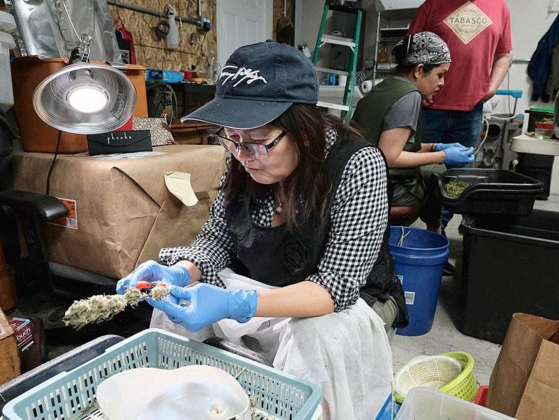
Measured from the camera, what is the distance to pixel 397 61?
2.00 m

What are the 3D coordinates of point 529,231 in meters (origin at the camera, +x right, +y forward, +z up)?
(1.23, 1.90, -0.10)

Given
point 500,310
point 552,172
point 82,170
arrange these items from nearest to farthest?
1. point 82,170
2. point 500,310
3. point 552,172

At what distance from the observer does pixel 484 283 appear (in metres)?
1.67

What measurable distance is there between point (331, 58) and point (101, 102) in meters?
4.80

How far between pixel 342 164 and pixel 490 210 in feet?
3.37

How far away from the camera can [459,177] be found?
2061 mm

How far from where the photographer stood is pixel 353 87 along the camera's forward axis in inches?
143

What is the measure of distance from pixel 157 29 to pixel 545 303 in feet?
11.6

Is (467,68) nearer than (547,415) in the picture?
No

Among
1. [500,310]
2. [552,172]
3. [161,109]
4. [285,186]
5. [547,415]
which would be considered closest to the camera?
[547,415]

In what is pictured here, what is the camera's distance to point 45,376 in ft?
2.48

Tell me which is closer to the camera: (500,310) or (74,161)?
(74,161)

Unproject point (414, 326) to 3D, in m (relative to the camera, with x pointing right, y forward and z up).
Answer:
(0.62, 1.79, -0.54)

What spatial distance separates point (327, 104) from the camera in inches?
132

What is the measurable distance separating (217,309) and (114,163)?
2.38 ft

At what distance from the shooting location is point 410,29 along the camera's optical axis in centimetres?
244

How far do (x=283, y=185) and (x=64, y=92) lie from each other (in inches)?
30.6

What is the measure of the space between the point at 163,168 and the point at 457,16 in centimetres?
198

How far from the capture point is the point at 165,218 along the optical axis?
146 cm

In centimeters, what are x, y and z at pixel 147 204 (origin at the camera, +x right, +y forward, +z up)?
(-47, 139, 2)

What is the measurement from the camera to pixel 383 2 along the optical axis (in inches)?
190

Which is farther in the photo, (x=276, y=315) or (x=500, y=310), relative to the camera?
(x=500, y=310)
